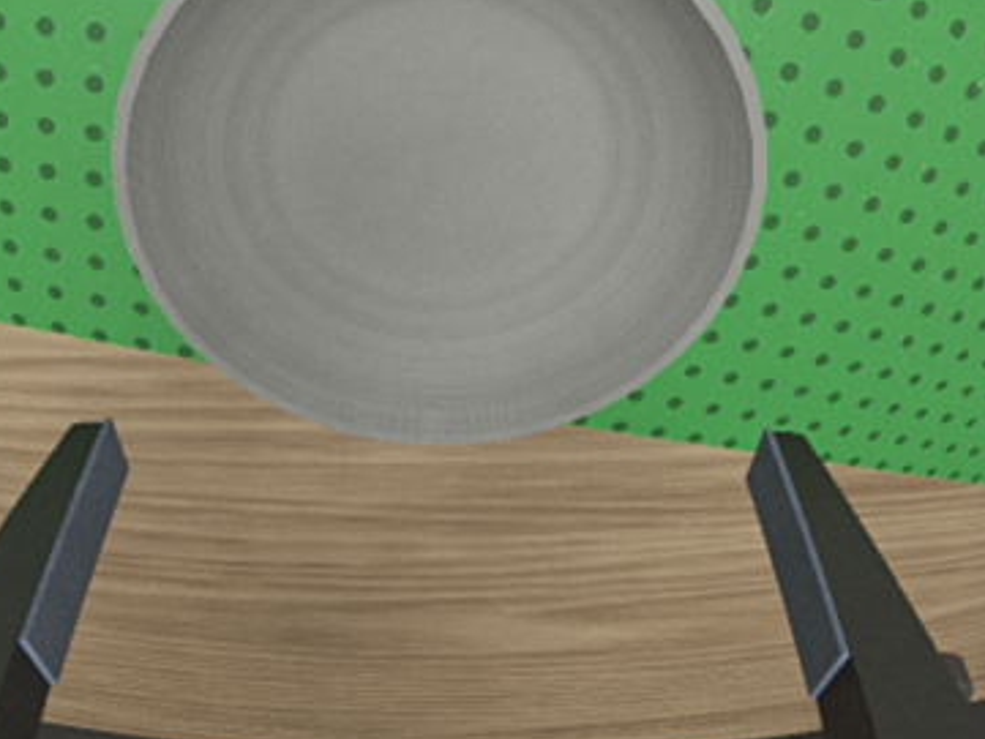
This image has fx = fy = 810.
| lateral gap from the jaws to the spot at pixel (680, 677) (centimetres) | right by 11.7 |
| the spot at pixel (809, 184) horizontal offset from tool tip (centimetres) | right by 9.1 |
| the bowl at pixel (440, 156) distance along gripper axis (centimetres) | 9.0 |
